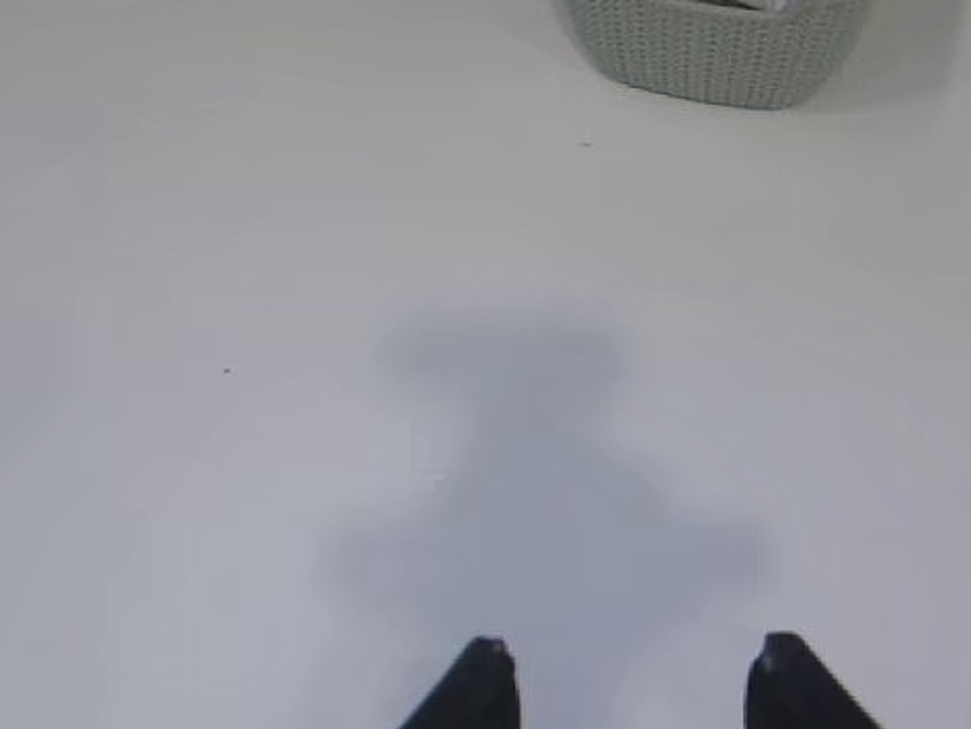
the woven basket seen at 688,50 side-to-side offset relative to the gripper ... 0.035 metres right
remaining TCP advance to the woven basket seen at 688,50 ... 0.381 metres
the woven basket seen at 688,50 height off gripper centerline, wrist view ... 0.050 metres up
